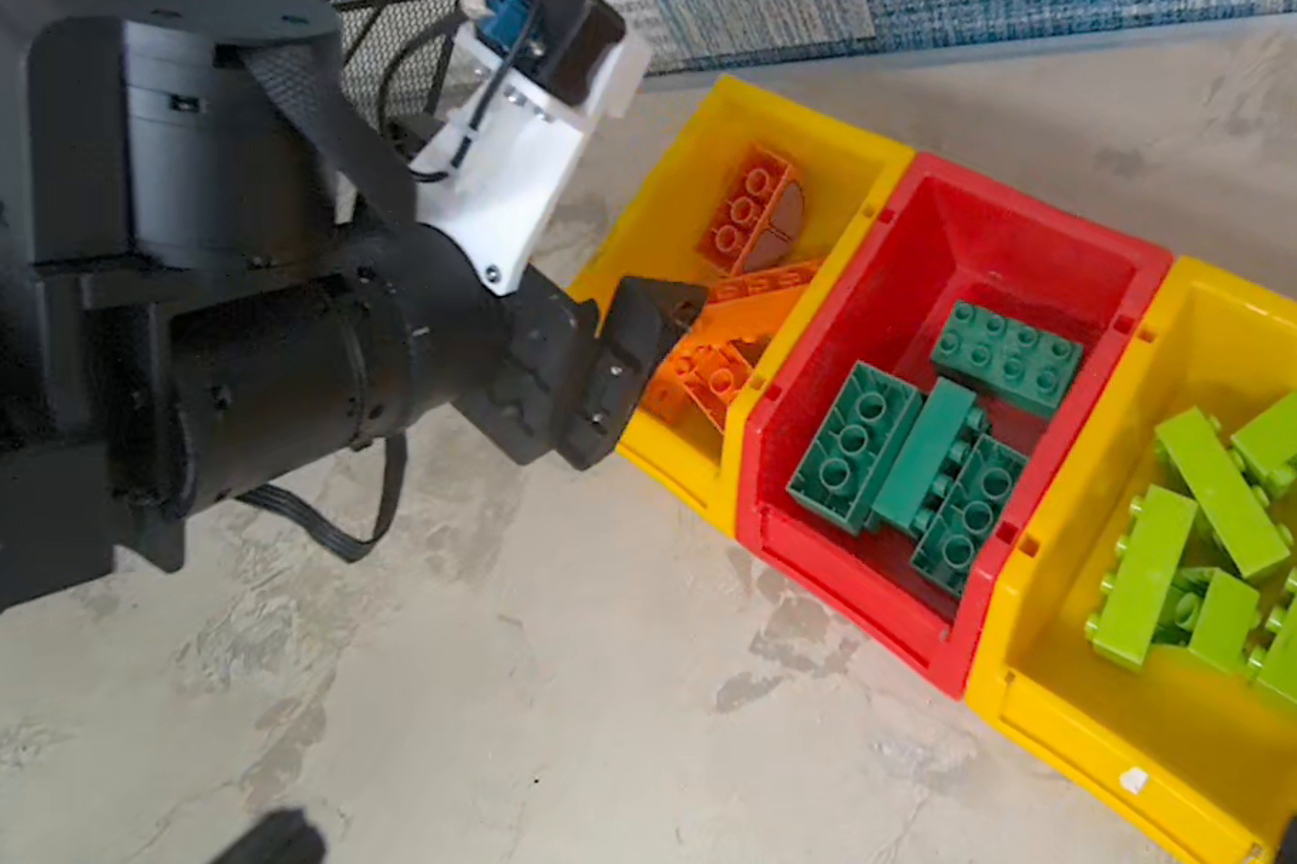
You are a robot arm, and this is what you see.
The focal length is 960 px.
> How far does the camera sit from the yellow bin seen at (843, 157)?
Around 45.5 centimetres.
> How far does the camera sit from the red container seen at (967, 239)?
Around 45.4 centimetres.
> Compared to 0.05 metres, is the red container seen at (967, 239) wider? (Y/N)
Y
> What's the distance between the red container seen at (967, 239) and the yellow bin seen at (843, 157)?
Around 6.9 centimetres, point to point.
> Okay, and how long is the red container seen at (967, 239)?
I'd guess 18.0 centimetres.
